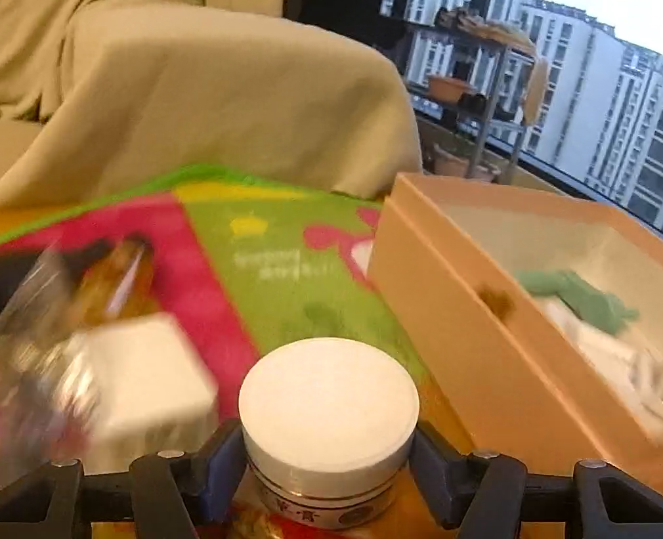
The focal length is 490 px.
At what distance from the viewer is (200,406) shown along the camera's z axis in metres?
0.15

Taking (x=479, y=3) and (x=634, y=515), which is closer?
(x=634, y=515)

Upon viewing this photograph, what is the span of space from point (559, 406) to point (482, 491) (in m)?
0.07

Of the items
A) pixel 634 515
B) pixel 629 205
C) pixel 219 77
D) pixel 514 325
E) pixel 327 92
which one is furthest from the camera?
pixel 629 205

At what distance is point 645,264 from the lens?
0.992 ft

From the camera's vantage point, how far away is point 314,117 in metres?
0.39

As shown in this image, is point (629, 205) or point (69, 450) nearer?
point (69, 450)

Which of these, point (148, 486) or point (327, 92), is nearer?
point (148, 486)

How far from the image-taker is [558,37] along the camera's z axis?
2.15 meters

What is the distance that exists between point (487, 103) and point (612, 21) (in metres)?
0.90

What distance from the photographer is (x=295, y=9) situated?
65.8cm

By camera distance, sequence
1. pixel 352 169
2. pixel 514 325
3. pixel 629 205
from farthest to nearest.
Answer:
1. pixel 629 205
2. pixel 352 169
3. pixel 514 325

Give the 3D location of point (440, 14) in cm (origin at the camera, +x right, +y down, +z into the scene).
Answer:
(50.9, -120.9, 205.5)

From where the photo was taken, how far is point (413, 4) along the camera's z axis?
2.74m

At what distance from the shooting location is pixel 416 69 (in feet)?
8.65

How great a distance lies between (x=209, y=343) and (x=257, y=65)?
226mm

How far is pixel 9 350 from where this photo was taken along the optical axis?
0.428ft

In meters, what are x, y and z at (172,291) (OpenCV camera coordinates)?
(-0.081, 0.010, 0.241)

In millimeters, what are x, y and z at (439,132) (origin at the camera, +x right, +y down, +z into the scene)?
(567, -727, 2495)

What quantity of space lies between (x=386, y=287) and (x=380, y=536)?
5.67 inches

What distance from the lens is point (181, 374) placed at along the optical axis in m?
0.16

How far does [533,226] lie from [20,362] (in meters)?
0.30

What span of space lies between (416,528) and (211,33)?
13.05 inches
